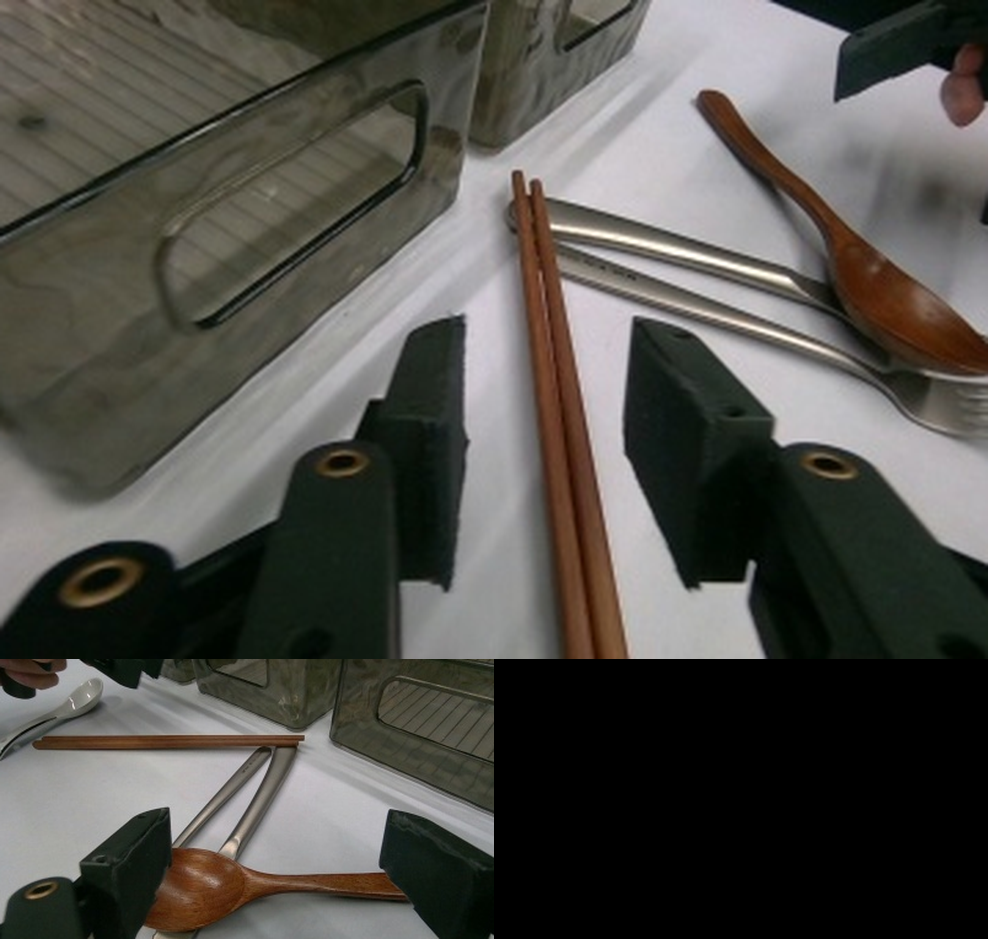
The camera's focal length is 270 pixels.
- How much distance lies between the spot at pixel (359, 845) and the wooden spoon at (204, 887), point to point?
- Just about 8.9 centimeters.
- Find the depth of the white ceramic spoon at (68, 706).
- 29.6 centimeters.
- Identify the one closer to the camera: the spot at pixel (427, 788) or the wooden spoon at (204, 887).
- The wooden spoon at (204, 887) is closer.
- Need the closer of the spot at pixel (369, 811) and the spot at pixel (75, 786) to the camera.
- It's the spot at pixel (369, 811).
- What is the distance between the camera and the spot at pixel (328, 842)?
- Its depth is about 15.4 centimeters.
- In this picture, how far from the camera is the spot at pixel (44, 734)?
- It's roughly 28.1 centimeters from the lens.
